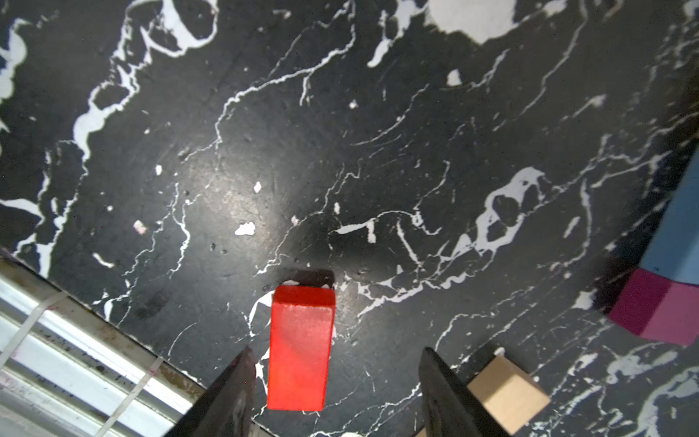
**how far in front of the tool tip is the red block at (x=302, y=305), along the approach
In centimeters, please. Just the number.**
2.1

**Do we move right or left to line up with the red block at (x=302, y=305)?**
left

